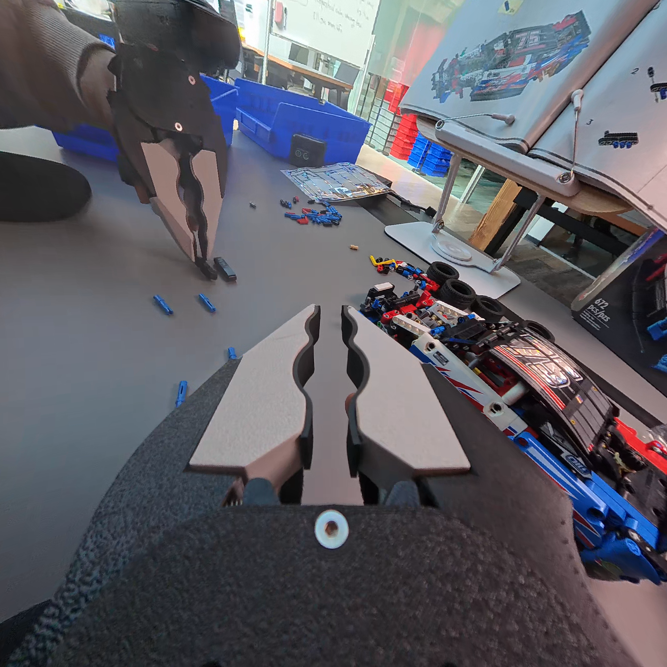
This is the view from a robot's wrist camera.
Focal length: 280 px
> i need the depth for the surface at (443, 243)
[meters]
It's about 0.501 m away.
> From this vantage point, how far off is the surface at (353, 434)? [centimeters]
It's 7.3 cm away.
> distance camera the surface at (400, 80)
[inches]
Estimated at 172.6 in.
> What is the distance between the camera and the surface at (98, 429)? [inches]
Depth: 6.5 in.
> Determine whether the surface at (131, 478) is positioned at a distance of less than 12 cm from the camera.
yep
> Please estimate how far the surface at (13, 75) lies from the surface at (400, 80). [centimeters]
Around 574.3 cm.
